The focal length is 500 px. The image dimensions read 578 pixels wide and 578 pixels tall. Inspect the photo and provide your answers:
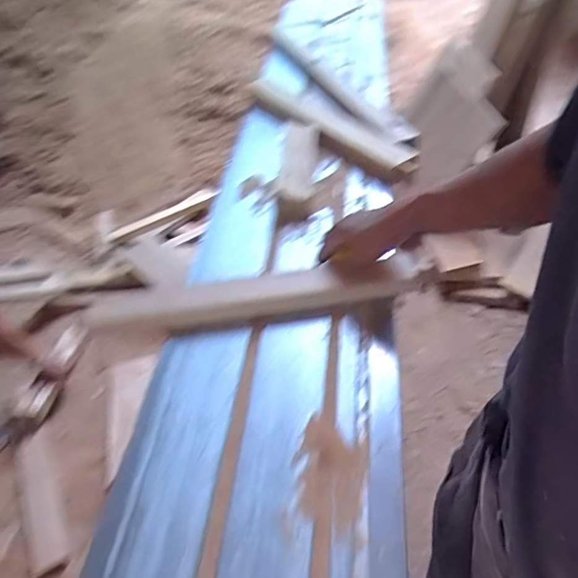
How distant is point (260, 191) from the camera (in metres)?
0.877

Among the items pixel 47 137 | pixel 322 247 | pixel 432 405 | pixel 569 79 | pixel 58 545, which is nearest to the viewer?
pixel 322 247

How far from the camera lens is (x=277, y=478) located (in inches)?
20.37

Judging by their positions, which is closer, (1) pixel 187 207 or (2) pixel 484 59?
(2) pixel 484 59

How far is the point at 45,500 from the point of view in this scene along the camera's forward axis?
138.5cm

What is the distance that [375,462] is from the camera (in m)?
0.517

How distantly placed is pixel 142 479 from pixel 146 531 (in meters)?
0.055

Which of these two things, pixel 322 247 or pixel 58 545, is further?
pixel 58 545

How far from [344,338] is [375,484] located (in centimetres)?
19.5

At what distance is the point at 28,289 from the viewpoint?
1666mm

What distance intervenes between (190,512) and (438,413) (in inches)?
44.68

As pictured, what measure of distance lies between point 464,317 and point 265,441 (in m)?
1.292

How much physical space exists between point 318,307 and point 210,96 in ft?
5.149

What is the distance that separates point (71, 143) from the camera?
6.525ft

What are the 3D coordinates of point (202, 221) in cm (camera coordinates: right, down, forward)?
(-34.7, -27.0, 199.3)

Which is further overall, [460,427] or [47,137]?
[47,137]

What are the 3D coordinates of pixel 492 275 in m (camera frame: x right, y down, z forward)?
(0.695, -0.045, 1.691)

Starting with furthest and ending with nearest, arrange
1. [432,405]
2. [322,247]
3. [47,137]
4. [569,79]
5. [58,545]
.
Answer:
[569,79] → [47,137] → [432,405] → [58,545] → [322,247]

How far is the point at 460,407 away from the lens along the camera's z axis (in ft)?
4.905

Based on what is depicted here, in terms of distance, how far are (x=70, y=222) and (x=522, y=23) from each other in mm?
1797

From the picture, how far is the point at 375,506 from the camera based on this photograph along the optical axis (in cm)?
48.9

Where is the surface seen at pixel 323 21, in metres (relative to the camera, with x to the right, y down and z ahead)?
(0.096, -0.737, 1.369)

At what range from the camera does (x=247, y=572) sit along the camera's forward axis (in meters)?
0.464
